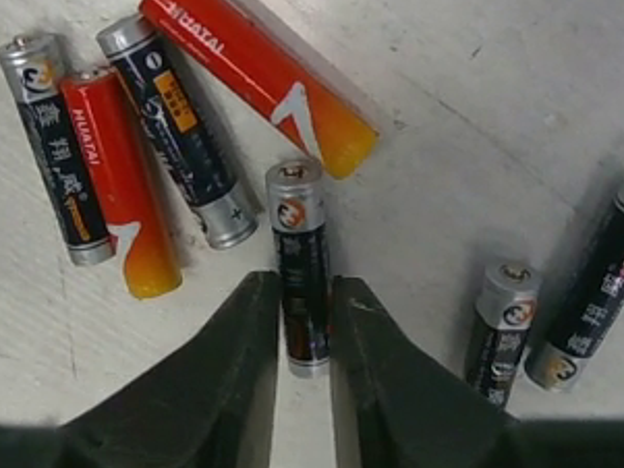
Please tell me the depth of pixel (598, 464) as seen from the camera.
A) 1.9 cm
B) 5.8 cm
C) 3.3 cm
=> C
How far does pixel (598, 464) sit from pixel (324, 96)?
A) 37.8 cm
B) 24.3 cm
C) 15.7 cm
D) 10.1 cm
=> D
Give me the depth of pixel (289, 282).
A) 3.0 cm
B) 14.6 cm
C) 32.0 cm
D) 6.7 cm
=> B
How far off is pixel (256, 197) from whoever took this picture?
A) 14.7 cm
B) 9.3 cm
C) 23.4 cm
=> A
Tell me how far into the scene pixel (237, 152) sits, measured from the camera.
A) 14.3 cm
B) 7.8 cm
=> A
